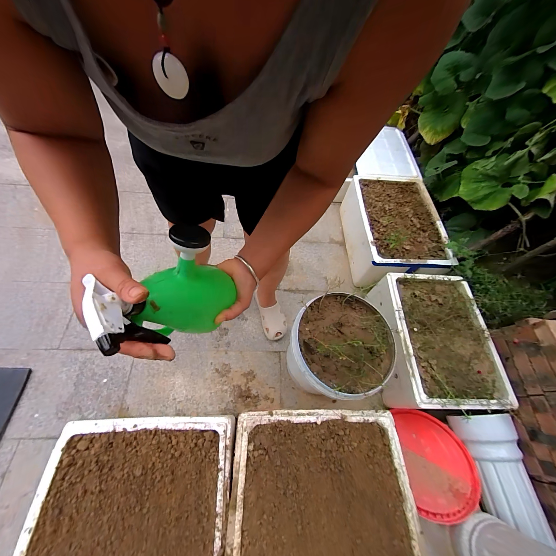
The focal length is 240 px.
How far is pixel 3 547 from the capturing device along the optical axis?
2.294ft

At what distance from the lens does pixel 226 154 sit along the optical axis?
0.309 meters

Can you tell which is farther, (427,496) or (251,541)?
(427,496)

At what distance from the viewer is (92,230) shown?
0.934ft

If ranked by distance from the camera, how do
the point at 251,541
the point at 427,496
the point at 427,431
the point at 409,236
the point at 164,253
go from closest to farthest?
the point at 251,541 → the point at 427,496 → the point at 427,431 → the point at 409,236 → the point at 164,253

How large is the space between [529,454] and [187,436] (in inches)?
43.91

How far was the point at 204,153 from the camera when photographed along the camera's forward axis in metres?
0.305

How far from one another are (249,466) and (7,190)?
1949mm

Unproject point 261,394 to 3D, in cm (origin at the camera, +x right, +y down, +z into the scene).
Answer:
(-6.5, 46.5, 95.0)

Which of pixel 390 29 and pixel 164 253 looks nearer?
pixel 390 29

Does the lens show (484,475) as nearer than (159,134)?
No

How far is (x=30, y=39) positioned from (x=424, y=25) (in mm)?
334

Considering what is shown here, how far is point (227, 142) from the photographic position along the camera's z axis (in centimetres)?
28.9

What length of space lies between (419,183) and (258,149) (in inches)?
50.12

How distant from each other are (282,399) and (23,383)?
39.07 inches

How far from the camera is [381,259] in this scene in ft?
3.315

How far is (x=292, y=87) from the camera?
222 mm

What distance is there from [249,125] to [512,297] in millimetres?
1319

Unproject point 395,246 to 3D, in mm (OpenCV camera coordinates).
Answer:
(517, -138, 1051)

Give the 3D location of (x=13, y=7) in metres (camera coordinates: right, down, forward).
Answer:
(-0.194, -0.198, 0.174)

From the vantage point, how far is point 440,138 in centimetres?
128.5

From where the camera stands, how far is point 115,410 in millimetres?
887

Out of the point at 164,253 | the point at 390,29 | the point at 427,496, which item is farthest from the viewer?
the point at 164,253
